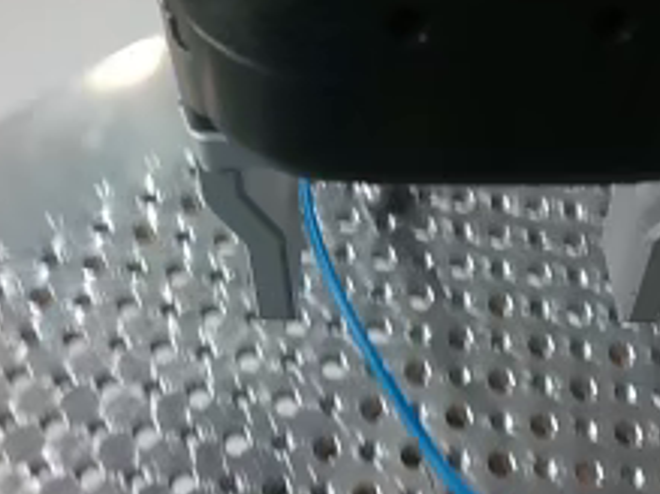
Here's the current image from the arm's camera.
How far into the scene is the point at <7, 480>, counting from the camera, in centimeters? about 28.6 centimeters
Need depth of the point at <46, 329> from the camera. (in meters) about 0.310 meters
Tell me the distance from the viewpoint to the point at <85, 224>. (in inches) about 13.0 inches
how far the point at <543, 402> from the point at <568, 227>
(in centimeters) about 7.1 centimeters
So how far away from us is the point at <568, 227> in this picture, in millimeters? about 338 millimeters
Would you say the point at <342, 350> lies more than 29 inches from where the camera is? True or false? false
